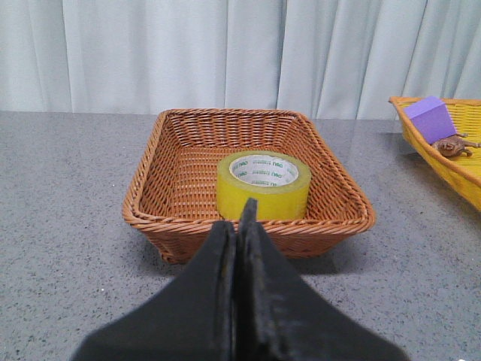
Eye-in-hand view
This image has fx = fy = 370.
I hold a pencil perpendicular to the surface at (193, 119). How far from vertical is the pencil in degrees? 76
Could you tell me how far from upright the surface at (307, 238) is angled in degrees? 36
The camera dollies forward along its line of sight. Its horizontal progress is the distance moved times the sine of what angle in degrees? 62
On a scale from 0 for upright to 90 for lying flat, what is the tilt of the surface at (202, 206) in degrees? 89
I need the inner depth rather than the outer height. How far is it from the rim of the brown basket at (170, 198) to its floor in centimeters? 5.7
